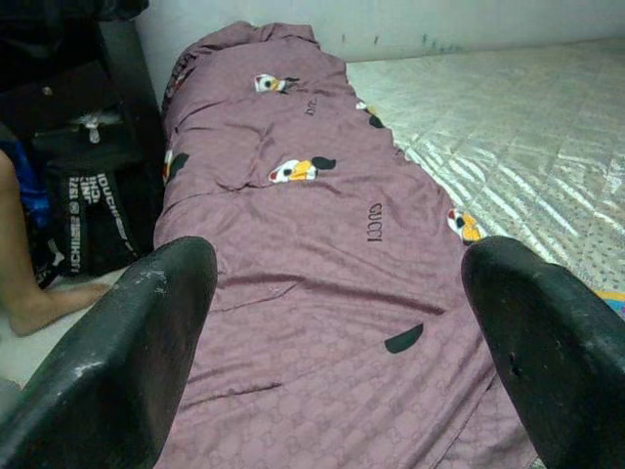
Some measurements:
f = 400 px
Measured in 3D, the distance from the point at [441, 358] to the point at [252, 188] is 45.8 centimetres.
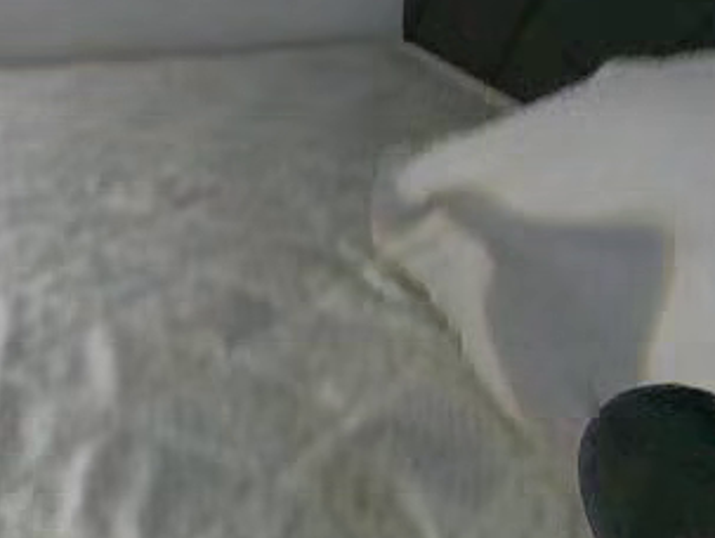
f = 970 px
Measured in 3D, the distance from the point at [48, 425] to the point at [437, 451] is 21.1 centimetres.
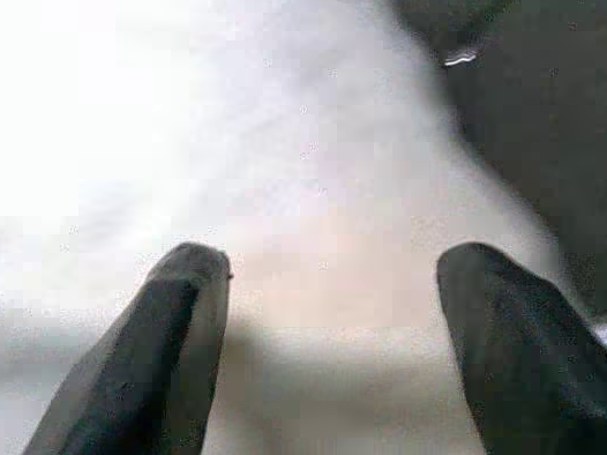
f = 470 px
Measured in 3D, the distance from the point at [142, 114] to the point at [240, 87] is 4.0 centimetres.
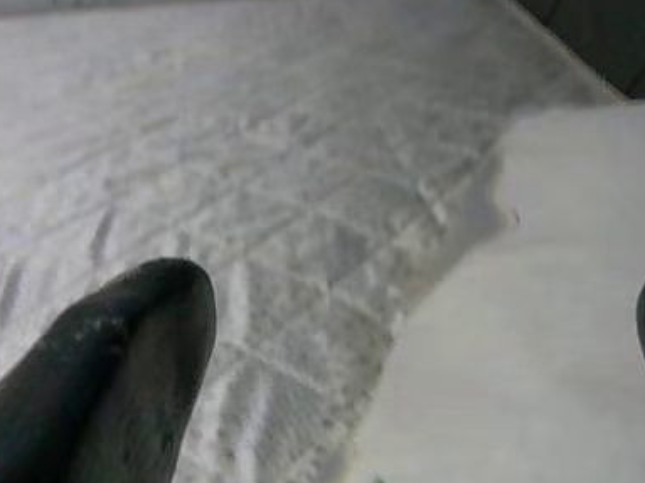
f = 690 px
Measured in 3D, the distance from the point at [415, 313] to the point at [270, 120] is 51.4 centimetres.
